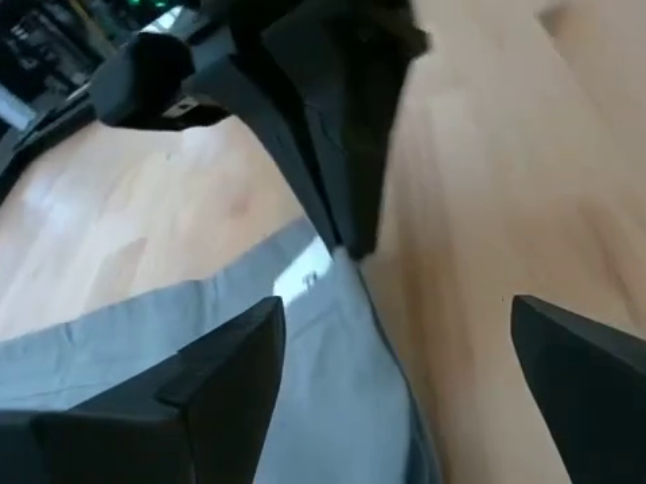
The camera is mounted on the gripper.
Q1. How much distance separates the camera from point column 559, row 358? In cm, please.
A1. 8.1 cm

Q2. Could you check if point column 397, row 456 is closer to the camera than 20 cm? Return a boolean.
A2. true

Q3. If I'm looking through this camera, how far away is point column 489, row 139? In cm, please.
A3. 19.6 cm

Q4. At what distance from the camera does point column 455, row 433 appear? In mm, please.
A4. 132 mm

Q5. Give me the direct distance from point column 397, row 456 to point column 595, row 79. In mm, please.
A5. 176 mm

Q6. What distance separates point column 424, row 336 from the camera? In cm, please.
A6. 15.6 cm

